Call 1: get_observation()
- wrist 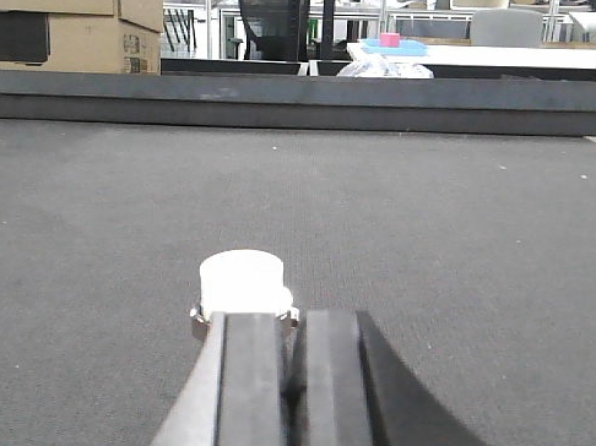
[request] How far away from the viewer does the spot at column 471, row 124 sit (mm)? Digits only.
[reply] 978
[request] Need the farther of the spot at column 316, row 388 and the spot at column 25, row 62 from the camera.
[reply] spot at column 25, row 62
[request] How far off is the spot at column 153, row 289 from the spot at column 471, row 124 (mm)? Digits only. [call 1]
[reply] 669
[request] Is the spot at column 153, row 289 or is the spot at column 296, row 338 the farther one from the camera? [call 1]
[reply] spot at column 153, row 289
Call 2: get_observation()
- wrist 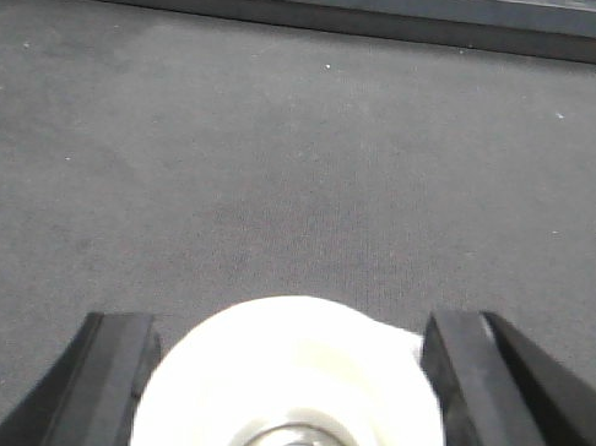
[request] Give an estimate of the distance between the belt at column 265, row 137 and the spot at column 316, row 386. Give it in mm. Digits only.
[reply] 594
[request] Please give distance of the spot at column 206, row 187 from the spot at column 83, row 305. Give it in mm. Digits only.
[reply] 179
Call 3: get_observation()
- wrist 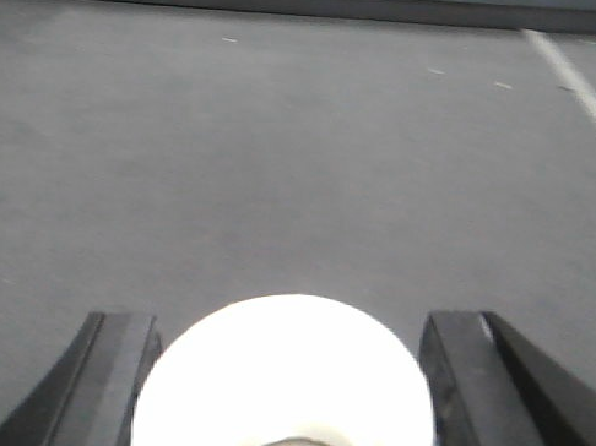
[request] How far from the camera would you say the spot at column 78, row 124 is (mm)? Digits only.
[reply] 694
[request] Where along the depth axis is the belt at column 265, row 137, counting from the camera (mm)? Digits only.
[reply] 706
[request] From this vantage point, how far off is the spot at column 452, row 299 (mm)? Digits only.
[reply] 528
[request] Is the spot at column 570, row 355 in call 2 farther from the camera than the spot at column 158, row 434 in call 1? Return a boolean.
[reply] True
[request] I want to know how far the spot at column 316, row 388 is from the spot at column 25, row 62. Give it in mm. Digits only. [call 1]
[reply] 1033
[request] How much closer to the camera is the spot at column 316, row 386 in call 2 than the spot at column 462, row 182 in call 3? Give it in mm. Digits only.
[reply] 561
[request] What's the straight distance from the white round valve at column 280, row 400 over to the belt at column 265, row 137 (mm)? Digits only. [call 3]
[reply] 599
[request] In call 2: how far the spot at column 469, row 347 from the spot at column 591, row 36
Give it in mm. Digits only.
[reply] 932
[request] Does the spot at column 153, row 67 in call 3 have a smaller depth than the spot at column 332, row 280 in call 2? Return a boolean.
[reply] False
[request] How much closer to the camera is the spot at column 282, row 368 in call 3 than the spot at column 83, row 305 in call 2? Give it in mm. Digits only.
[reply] 354
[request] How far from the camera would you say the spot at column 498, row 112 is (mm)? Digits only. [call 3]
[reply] 797
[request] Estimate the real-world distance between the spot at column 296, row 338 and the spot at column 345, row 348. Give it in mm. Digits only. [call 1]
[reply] 9
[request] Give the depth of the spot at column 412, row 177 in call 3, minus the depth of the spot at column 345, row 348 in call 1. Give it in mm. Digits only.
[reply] 567
